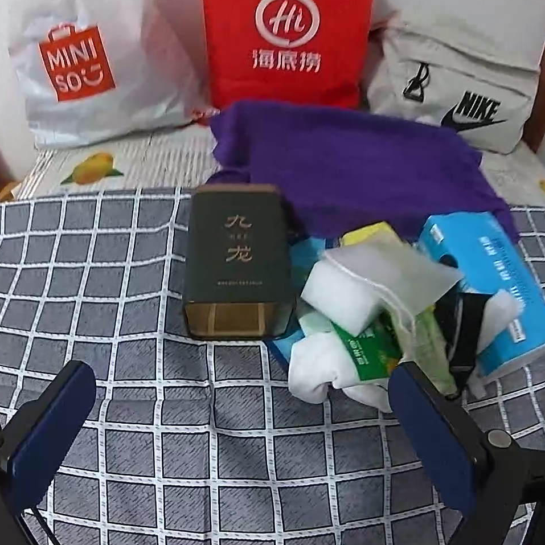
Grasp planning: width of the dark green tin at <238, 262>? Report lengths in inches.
Around 3.0 in.
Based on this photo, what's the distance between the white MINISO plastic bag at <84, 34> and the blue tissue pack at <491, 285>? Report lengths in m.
Around 0.485 m.
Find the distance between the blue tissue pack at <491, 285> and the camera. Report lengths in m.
Around 0.240 m.
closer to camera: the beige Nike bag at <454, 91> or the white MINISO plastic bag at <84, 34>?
The white MINISO plastic bag.
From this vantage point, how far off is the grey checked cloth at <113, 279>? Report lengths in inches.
Around 12.3 in.
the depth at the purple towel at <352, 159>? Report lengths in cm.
Around 42.4 cm.
